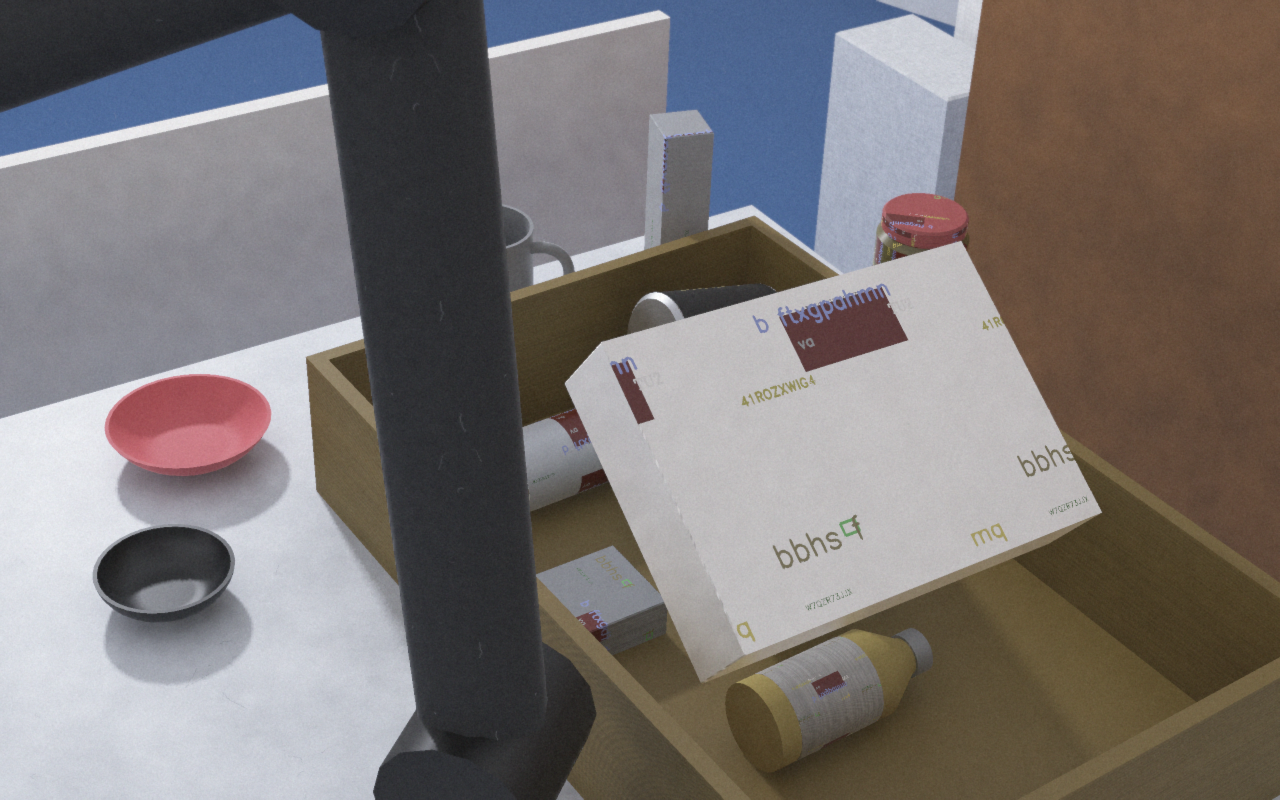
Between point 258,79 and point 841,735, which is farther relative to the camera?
point 258,79

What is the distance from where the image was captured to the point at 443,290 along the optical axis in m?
0.816

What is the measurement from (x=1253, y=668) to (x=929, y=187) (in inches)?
68.31

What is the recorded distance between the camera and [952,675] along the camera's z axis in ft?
4.201

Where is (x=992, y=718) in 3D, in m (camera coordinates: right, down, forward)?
(0.230, 0.208, 1.248)

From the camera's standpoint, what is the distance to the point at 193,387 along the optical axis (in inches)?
58.93

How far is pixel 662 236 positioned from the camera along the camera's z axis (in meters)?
1.547

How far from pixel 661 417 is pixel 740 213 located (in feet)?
2.290

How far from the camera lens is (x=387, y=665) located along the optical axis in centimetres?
127.5

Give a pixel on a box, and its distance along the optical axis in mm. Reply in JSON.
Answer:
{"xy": [826, 453], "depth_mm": 1169}

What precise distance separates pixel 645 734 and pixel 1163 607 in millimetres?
394

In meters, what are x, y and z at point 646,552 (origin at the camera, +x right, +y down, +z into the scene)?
(0.004, 0.092, 1.153)

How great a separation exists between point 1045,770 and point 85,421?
775mm

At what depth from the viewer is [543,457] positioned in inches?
54.27

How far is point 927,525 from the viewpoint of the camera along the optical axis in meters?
1.178

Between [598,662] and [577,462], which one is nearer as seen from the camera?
[598,662]

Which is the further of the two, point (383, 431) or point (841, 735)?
point (841, 735)

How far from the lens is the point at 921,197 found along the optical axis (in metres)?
1.523
